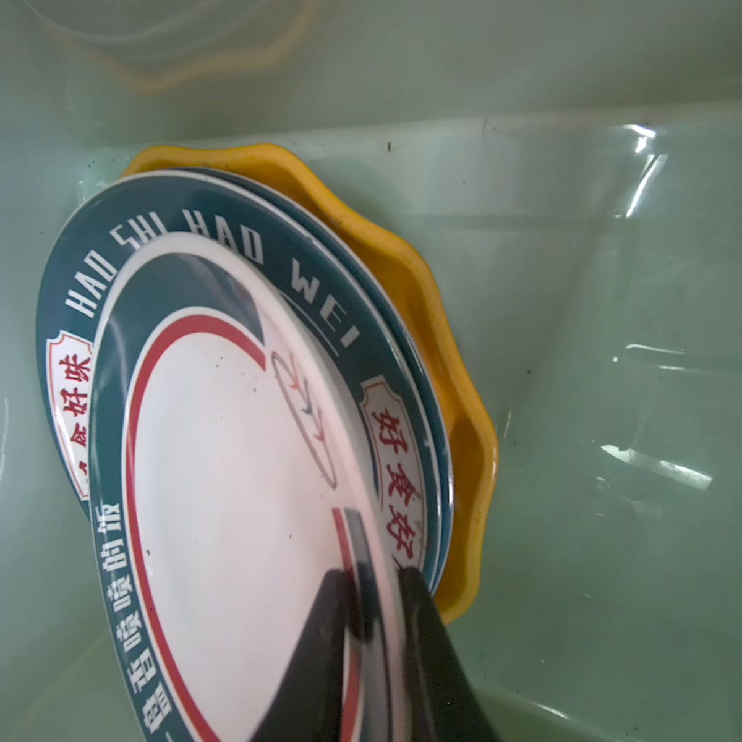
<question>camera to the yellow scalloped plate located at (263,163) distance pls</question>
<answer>Roughly 128 millimeters from the viewpoint.</answer>
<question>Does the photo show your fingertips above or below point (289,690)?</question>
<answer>The fingertips appear above point (289,690) in the photo.</answer>
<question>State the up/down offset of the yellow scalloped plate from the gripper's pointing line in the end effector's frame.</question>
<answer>Should be 79 millimeters up.</answer>
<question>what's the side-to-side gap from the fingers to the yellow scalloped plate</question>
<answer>My estimate is 32 millimeters to the left.</answer>
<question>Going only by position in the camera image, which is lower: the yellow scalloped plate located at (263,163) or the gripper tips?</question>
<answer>The gripper tips are lower in the camera image.</answer>
